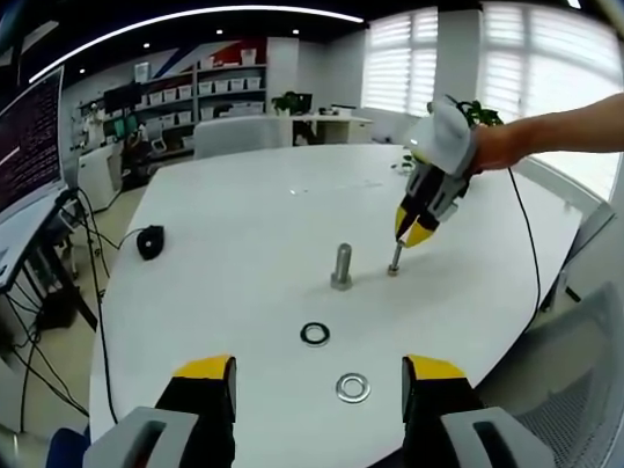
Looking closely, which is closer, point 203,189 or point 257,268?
point 257,268

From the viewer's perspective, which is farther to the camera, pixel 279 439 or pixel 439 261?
pixel 439 261

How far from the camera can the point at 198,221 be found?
518 millimetres

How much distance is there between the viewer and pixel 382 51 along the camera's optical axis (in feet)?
9.961

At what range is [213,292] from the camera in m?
0.336

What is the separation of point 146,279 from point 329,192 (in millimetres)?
502

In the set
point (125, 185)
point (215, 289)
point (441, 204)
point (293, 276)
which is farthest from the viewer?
point (125, 185)

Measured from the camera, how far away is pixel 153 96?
3.393m

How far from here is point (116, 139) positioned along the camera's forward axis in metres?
2.545

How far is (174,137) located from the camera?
383.0cm

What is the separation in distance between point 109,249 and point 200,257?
6.849 feet

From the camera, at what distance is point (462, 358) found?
24.0 cm

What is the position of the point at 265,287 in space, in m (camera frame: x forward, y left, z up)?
(0.351, 0.068, -0.079)

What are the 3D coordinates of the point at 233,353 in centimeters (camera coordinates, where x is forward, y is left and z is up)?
(25.2, 9.3, -13.9)

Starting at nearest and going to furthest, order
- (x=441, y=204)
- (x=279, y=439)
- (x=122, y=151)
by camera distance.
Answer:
(x=279, y=439) < (x=441, y=204) < (x=122, y=151)

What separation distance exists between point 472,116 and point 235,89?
4.460 meters

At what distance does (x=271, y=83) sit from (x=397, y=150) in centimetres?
390.2

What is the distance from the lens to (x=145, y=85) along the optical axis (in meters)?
3.219

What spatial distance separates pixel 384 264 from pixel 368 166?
62.7cm

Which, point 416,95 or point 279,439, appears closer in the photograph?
point 279,439

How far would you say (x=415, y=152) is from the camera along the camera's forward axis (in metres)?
0.252

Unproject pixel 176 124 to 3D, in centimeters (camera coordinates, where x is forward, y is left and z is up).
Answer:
(379.5, 254.1, 211.7)

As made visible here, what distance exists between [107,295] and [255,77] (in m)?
4.894
